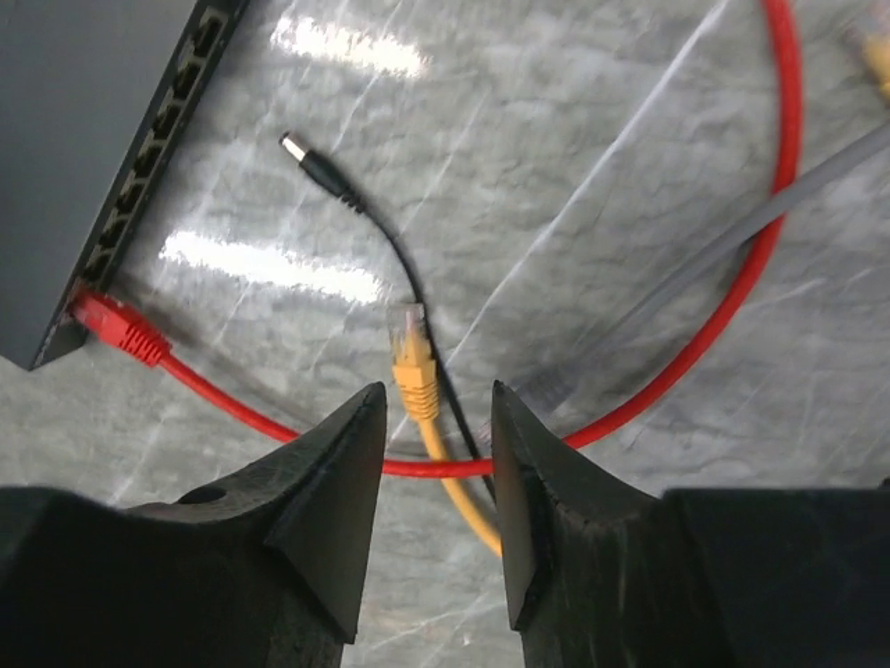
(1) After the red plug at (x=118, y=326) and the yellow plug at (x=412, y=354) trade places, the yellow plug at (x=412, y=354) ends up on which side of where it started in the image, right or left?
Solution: Left.
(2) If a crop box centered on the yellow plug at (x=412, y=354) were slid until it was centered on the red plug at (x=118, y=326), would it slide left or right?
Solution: Left.
